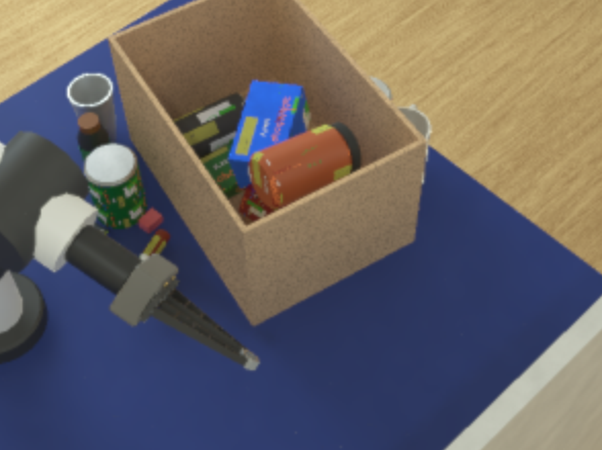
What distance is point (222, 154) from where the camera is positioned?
1473 millimetres

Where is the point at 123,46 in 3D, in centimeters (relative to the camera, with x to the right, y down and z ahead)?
(-24.5, -24.8, 136.8)

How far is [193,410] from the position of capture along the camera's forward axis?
4.189 ft

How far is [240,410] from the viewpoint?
127.6 cm

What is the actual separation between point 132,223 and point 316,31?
1.237 ft

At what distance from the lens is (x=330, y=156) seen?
48.73 inches

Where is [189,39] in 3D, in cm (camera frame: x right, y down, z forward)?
(-16.1, -26.7, 142.9)

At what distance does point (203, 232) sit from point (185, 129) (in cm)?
18.0

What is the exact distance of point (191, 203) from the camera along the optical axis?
52.90 inches

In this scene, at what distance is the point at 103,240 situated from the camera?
982mm

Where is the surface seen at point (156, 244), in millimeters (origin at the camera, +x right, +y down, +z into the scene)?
(-201, 27, 1395)

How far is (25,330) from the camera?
51.32 inches

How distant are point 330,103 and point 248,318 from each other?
1.092 ft

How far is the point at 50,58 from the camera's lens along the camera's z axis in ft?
9.313

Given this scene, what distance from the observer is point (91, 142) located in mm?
1422

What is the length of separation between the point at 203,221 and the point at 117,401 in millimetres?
254
